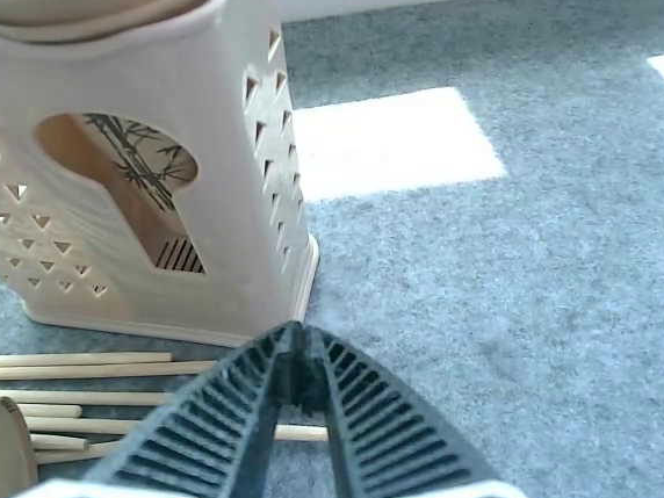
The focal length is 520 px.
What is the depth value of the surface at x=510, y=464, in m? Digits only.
0.206
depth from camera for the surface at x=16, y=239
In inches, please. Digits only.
8.0
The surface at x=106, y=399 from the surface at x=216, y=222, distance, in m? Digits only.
0.110
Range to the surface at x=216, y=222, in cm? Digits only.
17.2
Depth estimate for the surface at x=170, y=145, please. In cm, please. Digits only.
15.0
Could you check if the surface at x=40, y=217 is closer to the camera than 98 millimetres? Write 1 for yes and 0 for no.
0
